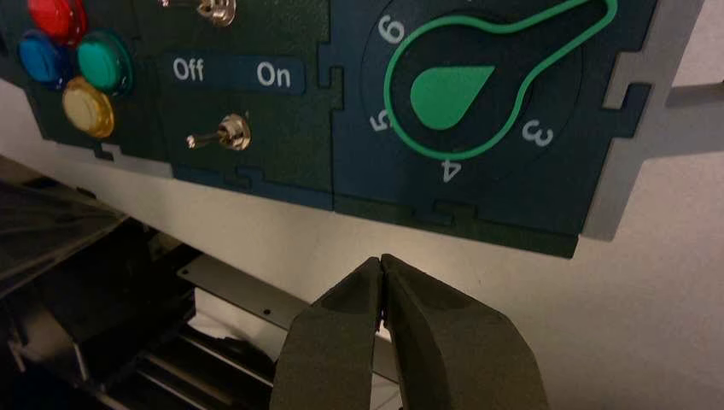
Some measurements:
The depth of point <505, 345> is 73 mm.
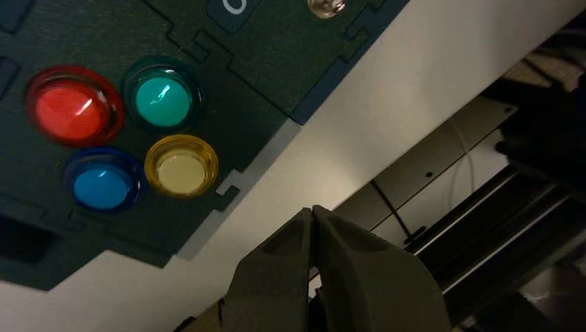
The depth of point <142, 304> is 287 mm.
